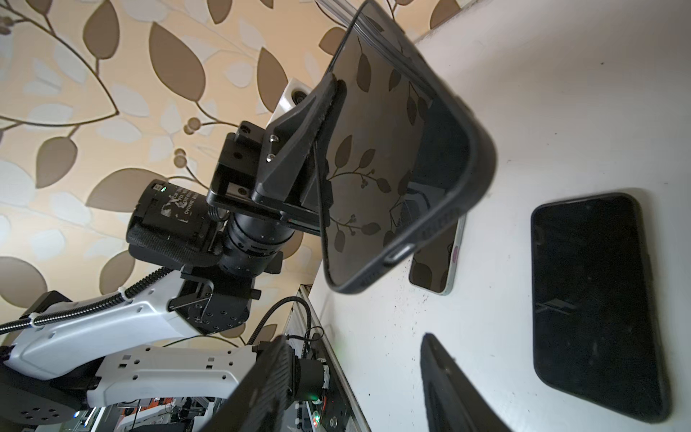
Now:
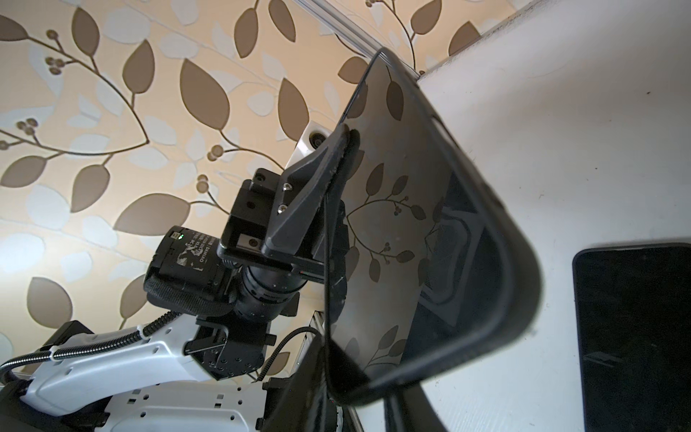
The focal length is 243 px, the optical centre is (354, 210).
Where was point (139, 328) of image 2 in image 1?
[121, 291]
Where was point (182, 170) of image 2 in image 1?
[157, 144]
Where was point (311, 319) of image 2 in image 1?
[297, 292]
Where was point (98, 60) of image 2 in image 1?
[53, 19]
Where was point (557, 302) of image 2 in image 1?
[516, 254]
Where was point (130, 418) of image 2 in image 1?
[122, 381]
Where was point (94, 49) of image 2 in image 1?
[47, 6]
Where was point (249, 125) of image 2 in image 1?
[227, 97]
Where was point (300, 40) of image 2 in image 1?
[278, 7]
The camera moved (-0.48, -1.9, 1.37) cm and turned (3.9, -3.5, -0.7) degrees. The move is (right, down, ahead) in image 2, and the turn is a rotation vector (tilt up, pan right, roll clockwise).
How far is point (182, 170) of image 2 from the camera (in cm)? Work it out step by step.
In image 1: (157, 144)
Lens distortion: small
Corrected for the turn = (157, 144) rotated by (-3.9, 3.5, 0.7) degrees = (184, 162)
Parallax in y = 162 - 170 = -8 px, too small to triangulate
Estimated depth ≈ 58.5 cm
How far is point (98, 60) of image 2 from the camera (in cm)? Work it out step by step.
In image 1: (53, 19)
Lens distortion: small, but non-square pixels can throw off triangulation
Estimated depth ≈ 51.5 cm
